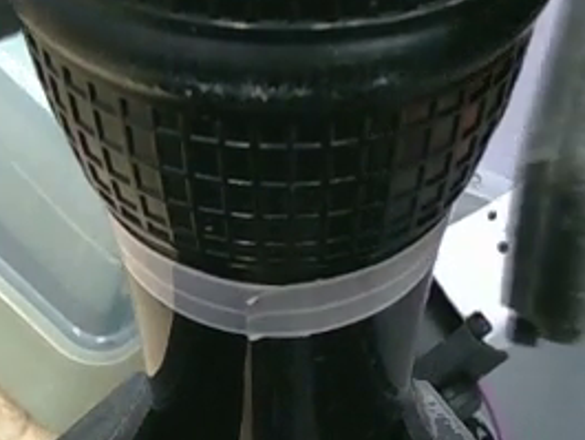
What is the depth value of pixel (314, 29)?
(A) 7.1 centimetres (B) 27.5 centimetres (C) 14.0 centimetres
(A) 7.1 centimetres
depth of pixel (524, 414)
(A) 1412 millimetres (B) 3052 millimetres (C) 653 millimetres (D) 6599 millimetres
(C) 653 millimetres
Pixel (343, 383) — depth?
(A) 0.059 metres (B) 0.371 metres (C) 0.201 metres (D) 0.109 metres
(D) 0.109 metres
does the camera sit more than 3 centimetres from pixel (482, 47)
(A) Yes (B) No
(A) Yes
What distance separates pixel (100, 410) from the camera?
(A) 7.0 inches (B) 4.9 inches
(B) 4.9 inches
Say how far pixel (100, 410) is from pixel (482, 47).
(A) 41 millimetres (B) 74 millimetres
(B) 74 millimetres
